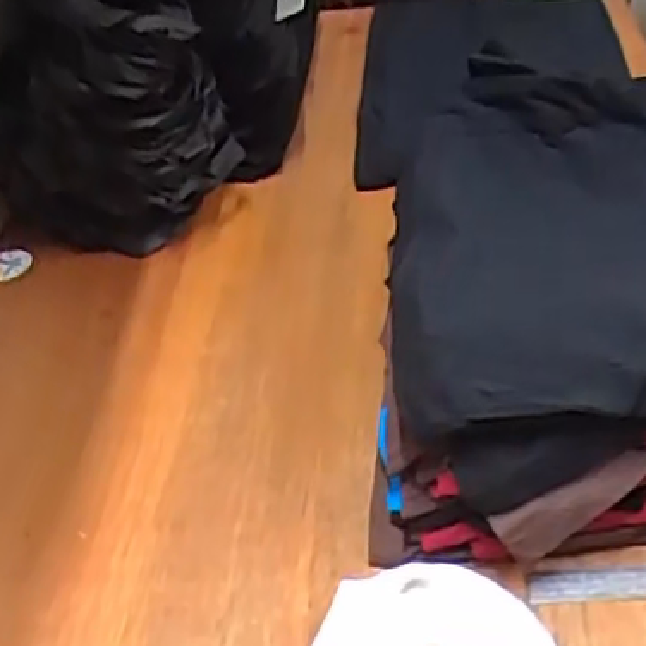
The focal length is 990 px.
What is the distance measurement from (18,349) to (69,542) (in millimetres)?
249

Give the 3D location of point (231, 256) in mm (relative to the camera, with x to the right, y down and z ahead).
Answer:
(-107, -78, 1161)

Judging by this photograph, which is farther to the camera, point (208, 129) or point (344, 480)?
point (208, 129)

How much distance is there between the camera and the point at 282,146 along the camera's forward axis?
1.272 m

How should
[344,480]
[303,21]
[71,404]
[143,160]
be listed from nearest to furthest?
[344,480]
[71,404]
[143,160]
[303,21]

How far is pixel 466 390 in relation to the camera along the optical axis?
743 millimetres

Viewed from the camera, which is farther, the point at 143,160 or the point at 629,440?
the point at 143,160

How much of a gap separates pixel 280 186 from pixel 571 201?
1.294 ft

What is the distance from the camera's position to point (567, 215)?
1.026 meters

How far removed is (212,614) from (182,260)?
467 mm

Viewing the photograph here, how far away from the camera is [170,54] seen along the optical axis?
3.428 feet

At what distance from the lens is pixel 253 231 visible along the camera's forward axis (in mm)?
1180

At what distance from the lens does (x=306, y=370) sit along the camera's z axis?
1.018 meters

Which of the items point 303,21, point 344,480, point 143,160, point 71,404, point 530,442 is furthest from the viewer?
point 303,21

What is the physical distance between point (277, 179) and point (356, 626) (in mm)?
661

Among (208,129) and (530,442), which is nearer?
(530,442)

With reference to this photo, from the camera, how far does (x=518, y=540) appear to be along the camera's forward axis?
2.496ft

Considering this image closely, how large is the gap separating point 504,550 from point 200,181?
1.886 ft

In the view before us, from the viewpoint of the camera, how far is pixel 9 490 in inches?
36.89

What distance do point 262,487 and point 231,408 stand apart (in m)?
0.102

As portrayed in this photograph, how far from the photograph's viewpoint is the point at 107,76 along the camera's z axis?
3.373 ft

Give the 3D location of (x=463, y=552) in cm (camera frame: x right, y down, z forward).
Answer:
(11.4, 18.6, 81.2)

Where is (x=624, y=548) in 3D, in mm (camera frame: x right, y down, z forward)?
(246, 184, 807)
